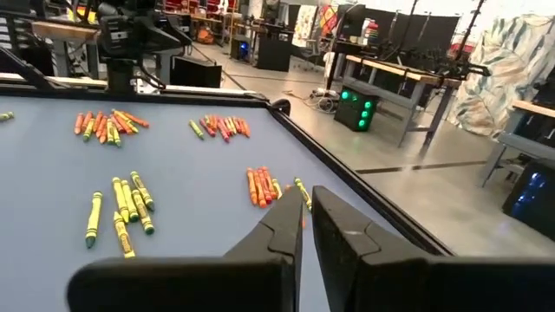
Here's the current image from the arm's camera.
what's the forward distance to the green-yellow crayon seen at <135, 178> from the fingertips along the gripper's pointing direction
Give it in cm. 24.6 cm
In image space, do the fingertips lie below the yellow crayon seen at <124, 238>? no
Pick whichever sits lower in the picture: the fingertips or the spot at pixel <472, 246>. the spot at pixel <472, 246>
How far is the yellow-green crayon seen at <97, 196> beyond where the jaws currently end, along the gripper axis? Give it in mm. 195 mm
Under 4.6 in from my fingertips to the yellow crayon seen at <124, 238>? no
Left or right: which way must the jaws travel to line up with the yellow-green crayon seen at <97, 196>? left
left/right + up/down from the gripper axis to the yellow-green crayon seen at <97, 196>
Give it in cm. left by 22.0 cm, down by 10.4 cm
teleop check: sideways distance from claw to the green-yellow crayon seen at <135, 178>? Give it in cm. left by 19.9 cm
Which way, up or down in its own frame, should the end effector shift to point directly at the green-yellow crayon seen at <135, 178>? down
